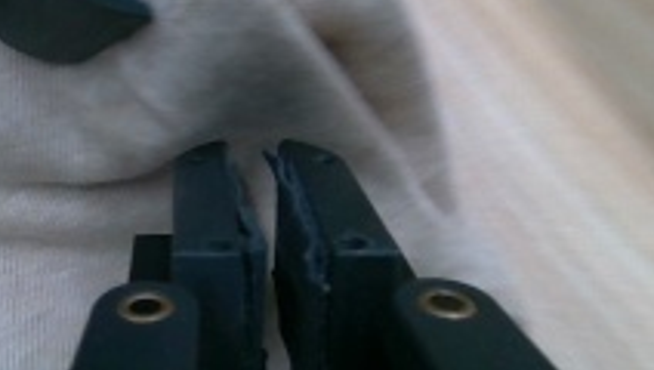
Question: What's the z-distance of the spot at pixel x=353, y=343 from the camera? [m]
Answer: 0.073 m

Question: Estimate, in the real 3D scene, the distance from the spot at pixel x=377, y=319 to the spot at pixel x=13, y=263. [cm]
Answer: 5.6 cm

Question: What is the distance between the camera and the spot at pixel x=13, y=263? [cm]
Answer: 9.4 cm

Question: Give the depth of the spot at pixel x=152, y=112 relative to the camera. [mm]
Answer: 94 mm

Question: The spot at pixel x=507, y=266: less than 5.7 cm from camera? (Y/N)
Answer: N

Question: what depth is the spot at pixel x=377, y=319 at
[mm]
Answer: 72 mm

